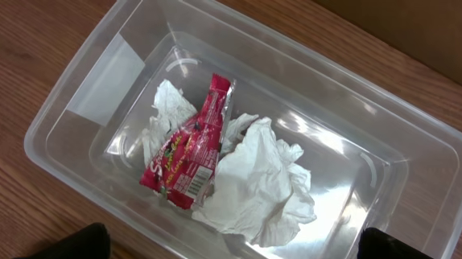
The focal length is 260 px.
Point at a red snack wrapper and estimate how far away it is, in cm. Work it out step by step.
Pixel: (187, 149)
Edges: (164, 195), (225, 104)
Apparent size = √((225 − 164)² + (195 − 104)²) = 110 px
Real size ≈ 10.9 cm
Depth = focal length × real size ÷ apparent size = 260 × 10.9 ÷ 110 = 25.8 cm
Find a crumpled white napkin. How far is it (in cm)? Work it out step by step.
Pixel: (257, 185)
Edges: (230, 233), (301, 149)
Apparent size = √((301 − 230)² + (233 − 149)²) = 110 px
Real size ≈ 11.5 cm
Depth = focal length × real size ÷ apparent size = 260 × 11.5 ÷ 110 = 27.2 cm
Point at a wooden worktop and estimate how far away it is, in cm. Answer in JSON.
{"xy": [17, 48], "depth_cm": 32.2}
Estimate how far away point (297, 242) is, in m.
0.282
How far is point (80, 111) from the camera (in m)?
0.231
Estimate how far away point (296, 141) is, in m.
0.299
